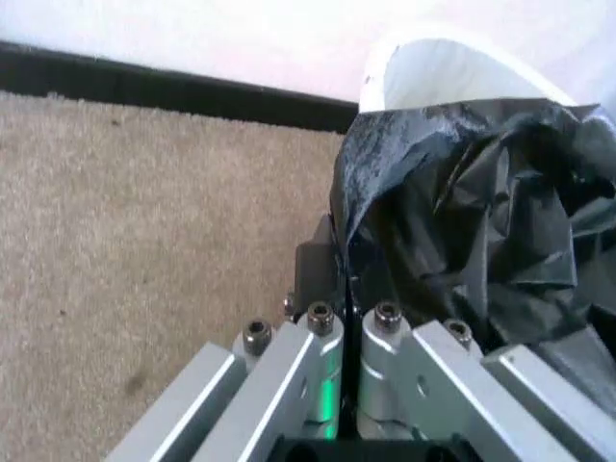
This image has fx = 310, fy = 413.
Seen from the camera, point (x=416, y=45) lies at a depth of 22 cm.
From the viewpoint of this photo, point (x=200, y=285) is 37 cm away.
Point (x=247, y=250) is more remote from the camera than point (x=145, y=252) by 6 cm.
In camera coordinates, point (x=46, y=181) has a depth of 36 cm.
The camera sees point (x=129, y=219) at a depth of 37 cm.
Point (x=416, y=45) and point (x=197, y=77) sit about 34 cm from each other.
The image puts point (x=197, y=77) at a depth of 46 cm.
